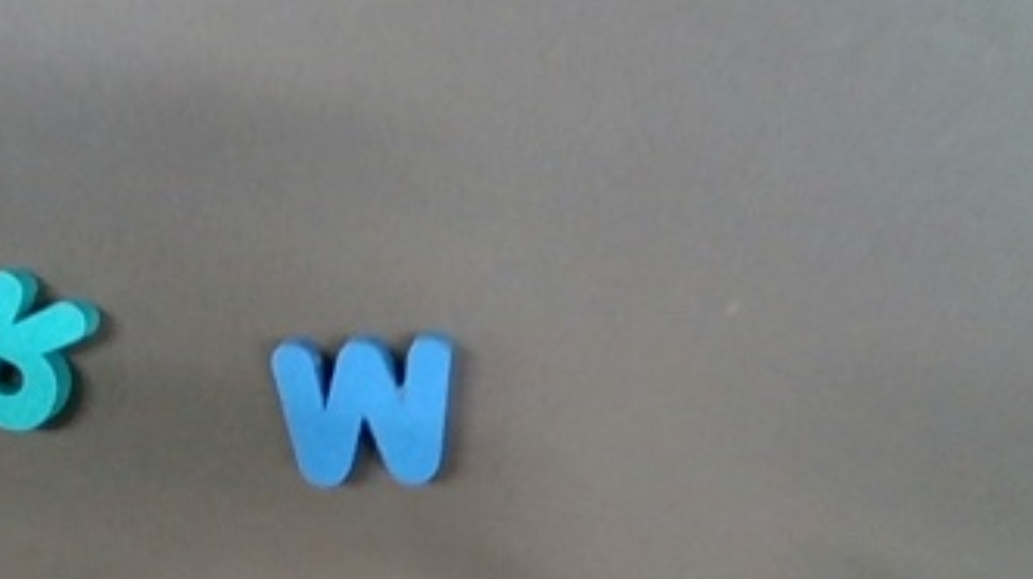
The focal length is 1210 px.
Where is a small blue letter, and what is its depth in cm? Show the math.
Location: (368, 400)
Endpoints: (285, 414), (447, 410)
Size in the image = sqrt((447 - 285)^2 + (414 - 410)^2) = 162 px
Physical size ≈ 3.5 cm
Depth = focal length * physical size / size in the image = 1210 * 3.5 / 162 = 26.1 cm
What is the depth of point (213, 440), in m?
0.271
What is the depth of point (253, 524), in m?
0.272
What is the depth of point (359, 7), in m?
0.255
